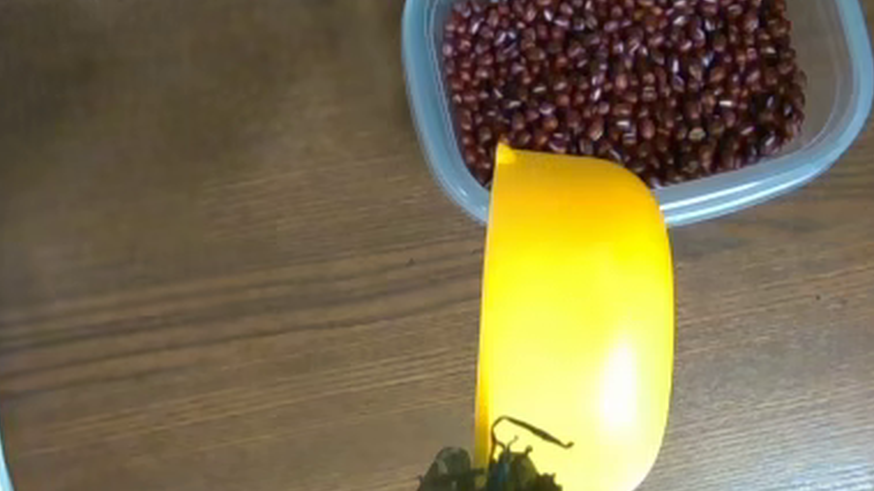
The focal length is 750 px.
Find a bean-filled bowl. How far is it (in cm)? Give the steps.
Location: (633, 31)
Edge pixels: (412, 102), (860, 12)
Size in the image = √((860 − 412)² + (102 − 12)²) = 457 px
Real size ≈ 16.2 cm
Distance = focal length × real size ÷ size in the image = 750 × 16.2 ÷ 457 = 26.6 cm
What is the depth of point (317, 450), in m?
0.311
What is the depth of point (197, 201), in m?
0.322
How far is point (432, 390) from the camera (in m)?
0.316
